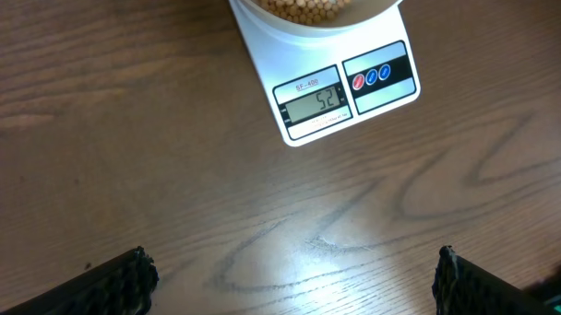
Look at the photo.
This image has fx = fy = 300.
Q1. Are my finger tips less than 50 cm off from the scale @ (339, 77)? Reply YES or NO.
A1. YES

